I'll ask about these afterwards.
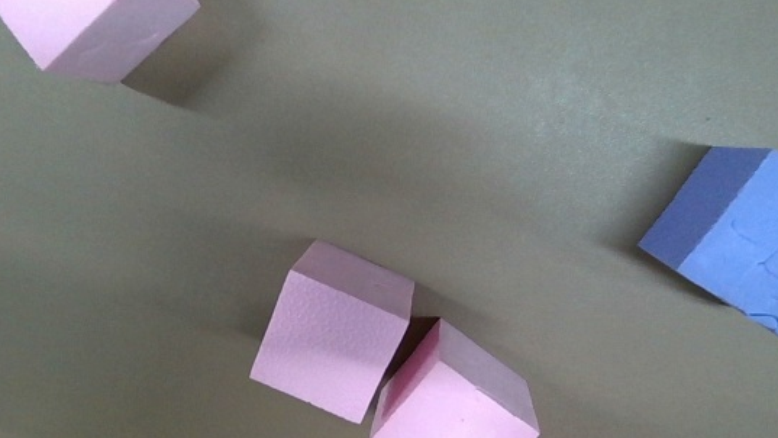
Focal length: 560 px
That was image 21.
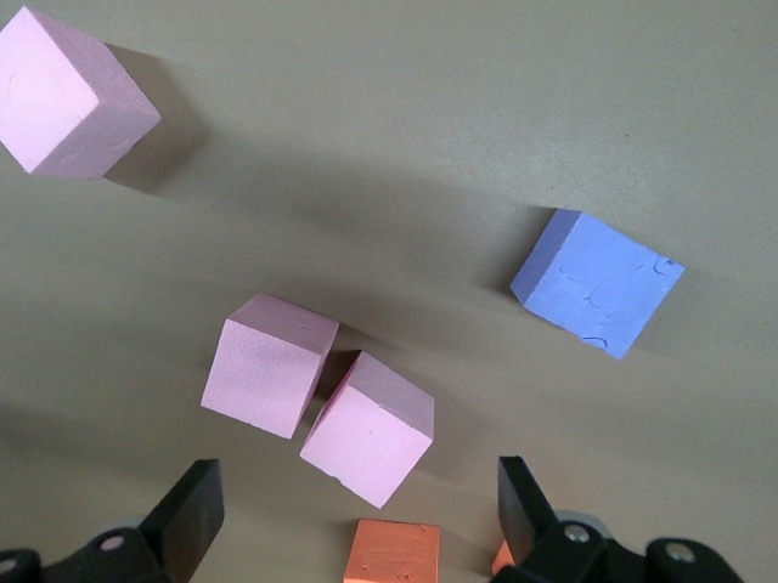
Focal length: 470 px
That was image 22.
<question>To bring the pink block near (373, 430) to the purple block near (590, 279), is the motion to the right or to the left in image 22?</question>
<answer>right</answer>
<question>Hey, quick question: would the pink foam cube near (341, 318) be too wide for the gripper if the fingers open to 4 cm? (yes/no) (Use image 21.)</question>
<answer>yes</answer>
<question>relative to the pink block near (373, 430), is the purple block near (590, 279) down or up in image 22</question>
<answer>up</answer>
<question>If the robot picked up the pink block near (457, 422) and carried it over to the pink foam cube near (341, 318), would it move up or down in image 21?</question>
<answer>up</answer>
